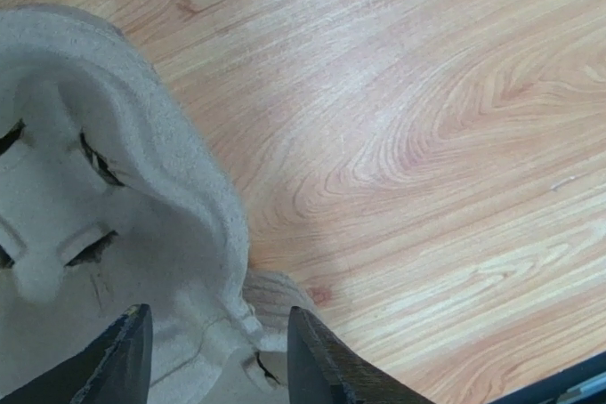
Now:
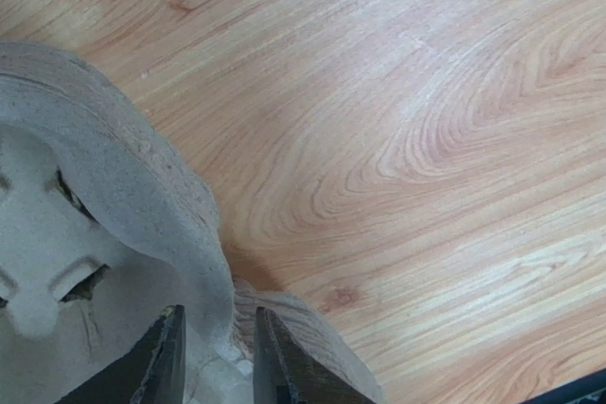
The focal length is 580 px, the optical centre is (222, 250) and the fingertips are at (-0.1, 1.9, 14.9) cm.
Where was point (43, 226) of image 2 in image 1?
[59, 187]
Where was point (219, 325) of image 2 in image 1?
[230, 278]
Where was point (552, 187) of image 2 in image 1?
[505, 199]
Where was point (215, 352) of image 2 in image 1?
[224, 310]
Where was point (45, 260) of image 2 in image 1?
[57, 222]
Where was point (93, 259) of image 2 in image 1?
[104, 224]
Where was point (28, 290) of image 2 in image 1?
[37, 252]
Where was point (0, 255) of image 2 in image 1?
[13, 215]
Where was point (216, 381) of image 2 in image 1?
[219, 342]
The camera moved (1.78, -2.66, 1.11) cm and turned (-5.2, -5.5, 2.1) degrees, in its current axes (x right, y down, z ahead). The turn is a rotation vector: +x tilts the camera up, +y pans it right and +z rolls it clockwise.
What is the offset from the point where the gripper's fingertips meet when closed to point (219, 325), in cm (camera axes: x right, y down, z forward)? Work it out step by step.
In image 1: (230, 278)
Lens distortion: small
With the camera's turn undone = (230, 278) rotated by (5.2, 5.5, -2.1) degrees = (286, 224)
Disparity in y = 224 - 325 = -101 px
Pixels from centre = 224 - 250 = -26 px
Depth = (focal length · move down - pixels from centre · move ahead) / disparity = (580 · (-2.66) - (-26) · 1.11) / (-101) = (-1542.8 - (-28.86)) / (-101) = -1513.94 / (-101) = 15.0 cm
Right of the camera = (x - centre x) · depth / focal length = (219 - 222) · 15.0 / 580 = -0.1 cm
Down from the camera = (y - centre y) · depth / focal length = (325 - 250) · 15.0 / 580 = 1.9 cm
From the fingertips = (right, down, depth) - fingertips = (-0.1, 1.9, 15.0) - (-0.1, 1.9, 14.9) = (0.0, 0.0, 0.1) cm
Is that point where the fingertips would close? yes
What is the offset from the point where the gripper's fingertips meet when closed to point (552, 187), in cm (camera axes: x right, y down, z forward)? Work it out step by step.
In image 1: (505, 199)
Lens distortion: small
With the camera's turn undone = (505, 199) rotated by (5.2, 5.5, -2.1) degrees = (579, 129)
Disparity in y = 129 - 187 = -58 px
Pixels from centre = 129 - 250 = -121 px
Depth = (focal length · move down - pixels from centre · move ahead) / disparity = (580 · (-2.66) - (-121) · 1.11) / (-58) = (-1542.8 - (-134.31)) / (-58) = -1408.49 / (-58) = 24.3 cm
Right of the camera ≈ 14.0 cm
Down from the camera ≈ -2.7 cm
From the fingertips = (right, down, depth) - fingertips = (14.0, -2.7, 24.3) - (-0.1, 1.9, 14.9) = (14.1, -4.6, 9.4) cm
Is that point where the fingertips would close? no
